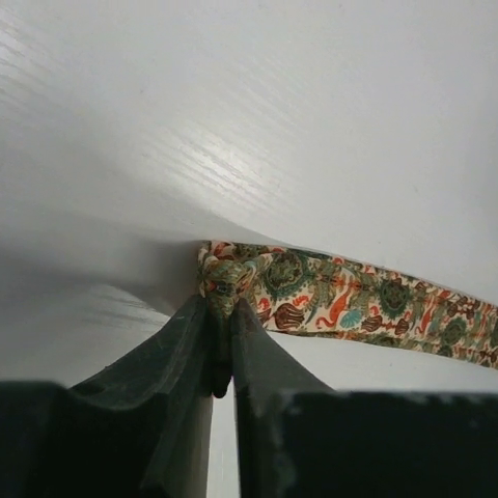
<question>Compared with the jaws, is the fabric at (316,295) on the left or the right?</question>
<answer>Pretty sure it's right.</answer>
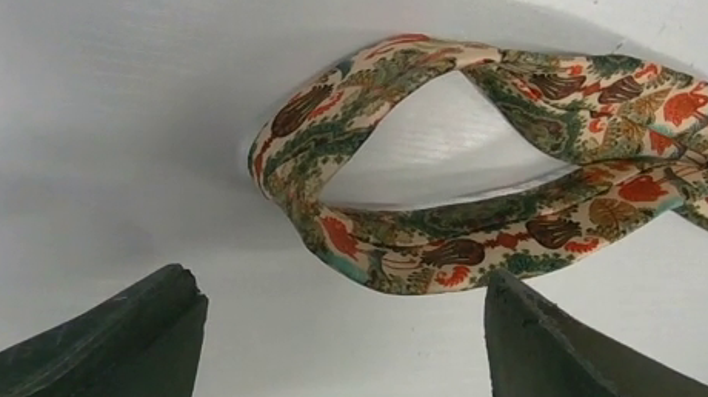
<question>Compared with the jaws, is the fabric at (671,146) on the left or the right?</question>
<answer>Pretty sure it's right.</answer>
